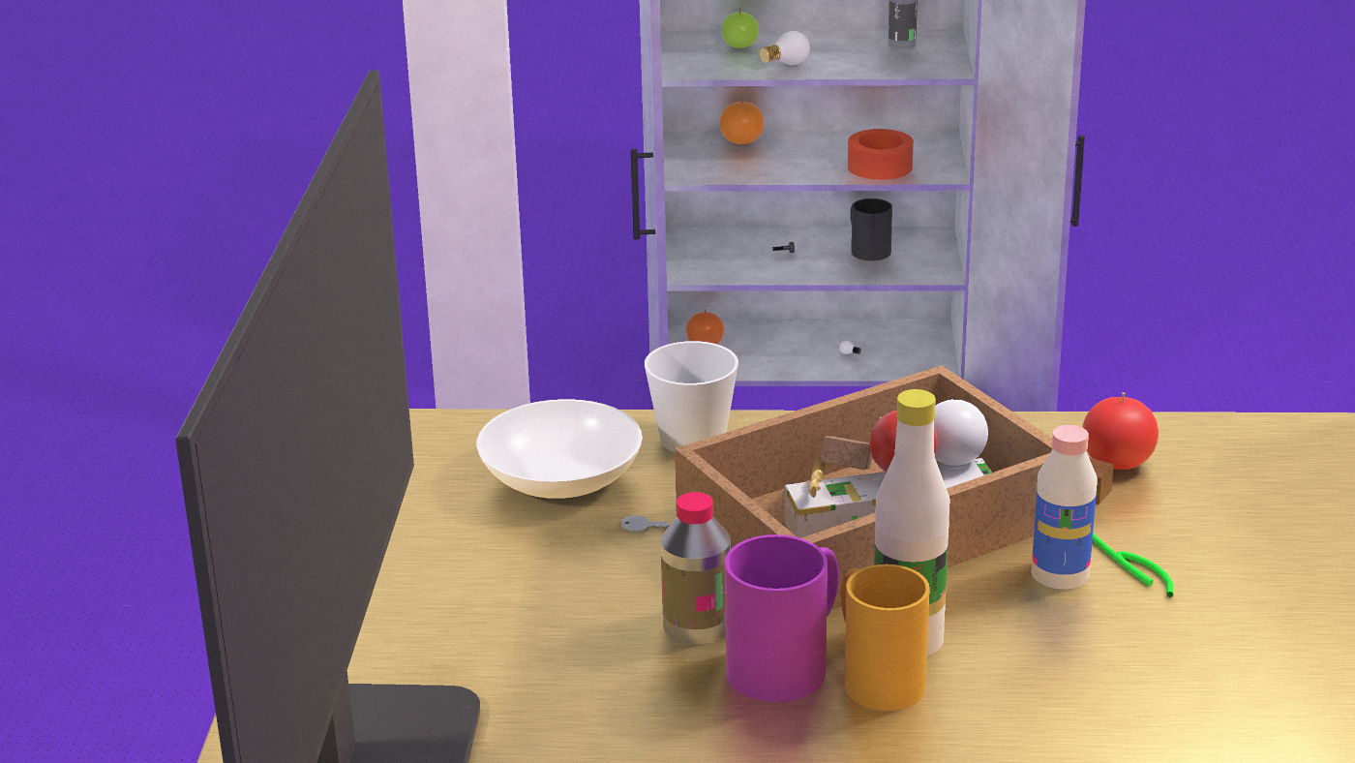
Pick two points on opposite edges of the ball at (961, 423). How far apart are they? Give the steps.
Actual size ≈ 5.8 cm
Endpoints: (961, 400), (961, 464)
Apparent size = 464 - 400 = 64 px
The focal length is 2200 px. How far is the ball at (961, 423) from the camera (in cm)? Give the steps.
Distance from the camera = focal length · actual size / apparent size = 2200 · 5.8 / 64 = 199.4 cm
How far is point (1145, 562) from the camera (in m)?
1.947
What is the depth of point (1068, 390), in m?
3.836
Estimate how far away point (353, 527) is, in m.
1.667
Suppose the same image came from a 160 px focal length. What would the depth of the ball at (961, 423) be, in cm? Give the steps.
Distance from the camera = focal length · actual size / apparent size = 160 · 5.8 / 64 = 14.5 cm
